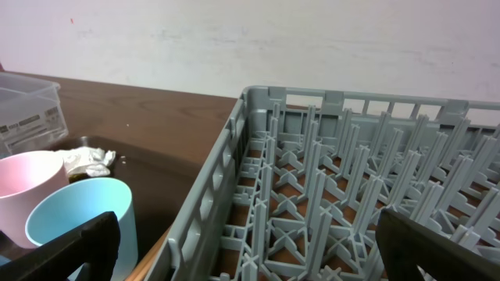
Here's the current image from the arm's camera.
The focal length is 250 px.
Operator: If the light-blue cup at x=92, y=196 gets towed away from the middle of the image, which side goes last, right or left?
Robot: right
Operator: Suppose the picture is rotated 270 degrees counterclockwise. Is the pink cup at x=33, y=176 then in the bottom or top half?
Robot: top
